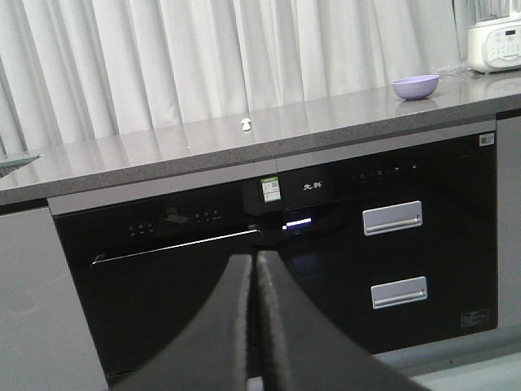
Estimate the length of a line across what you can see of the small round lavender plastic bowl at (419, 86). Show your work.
Actual span ~ 12.8 cm
Opposite edges: (394, 91), (437, 84)
Span in the image = sqrt((437 - 394)**2 + (91 - 84)**2) = 44 px
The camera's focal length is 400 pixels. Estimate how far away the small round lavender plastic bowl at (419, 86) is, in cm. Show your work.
Distance from the camera = focal length * actual span / span in the image = 400 * 12.8 / 44 = 116.4 cm
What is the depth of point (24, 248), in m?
1.042
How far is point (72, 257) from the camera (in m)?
1.057
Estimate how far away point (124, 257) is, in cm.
106.3
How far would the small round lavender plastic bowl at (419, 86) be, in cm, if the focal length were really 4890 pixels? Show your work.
Distance from the camera = focal length * actual span / span in the image = 4890 * 12.8 / 44 = 1422.5 cm
